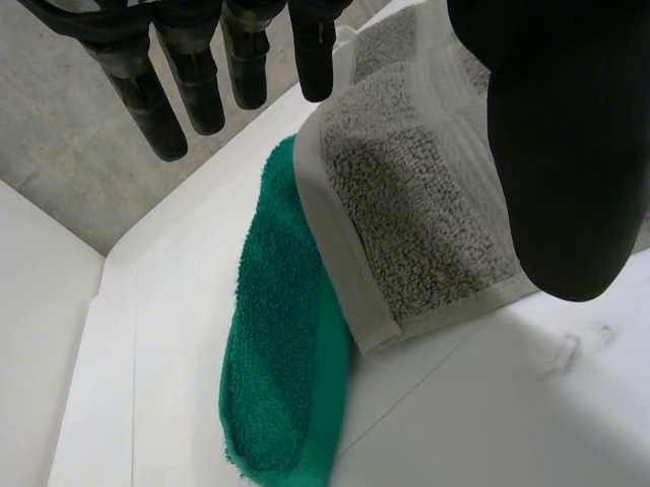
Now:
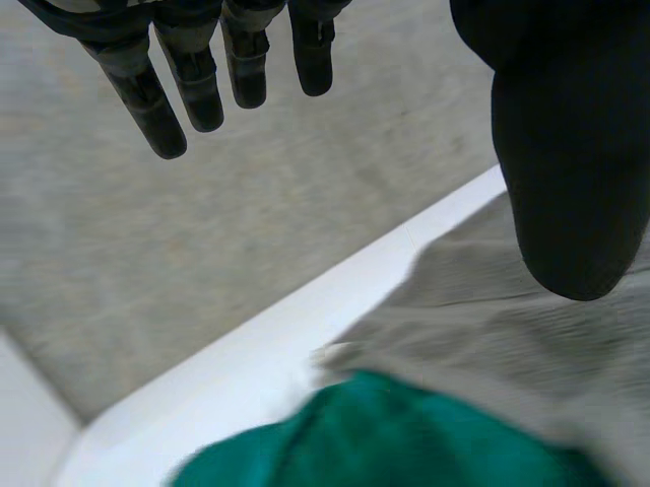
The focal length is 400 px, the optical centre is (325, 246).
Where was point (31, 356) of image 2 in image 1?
[24, 191]
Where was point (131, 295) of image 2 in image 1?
[113, 111]
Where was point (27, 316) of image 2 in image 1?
[2, 145]
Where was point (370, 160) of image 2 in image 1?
out of view
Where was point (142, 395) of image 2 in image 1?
[156, 214]
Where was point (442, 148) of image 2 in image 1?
out of view
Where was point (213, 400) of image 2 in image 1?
[243, 181]
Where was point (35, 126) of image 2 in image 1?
out of view
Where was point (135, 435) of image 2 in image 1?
[168, 235]
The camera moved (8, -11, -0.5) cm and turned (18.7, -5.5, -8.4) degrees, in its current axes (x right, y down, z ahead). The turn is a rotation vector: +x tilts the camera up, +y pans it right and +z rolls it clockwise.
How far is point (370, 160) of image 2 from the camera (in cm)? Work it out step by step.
Match in image 1: out of view, so can't triangulate
Estimated depth ≈ 68.9 cm
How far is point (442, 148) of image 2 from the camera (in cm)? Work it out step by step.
Match in image 1: out of view, so can't triangulate
Estimated depth ≈ 72.2 cm
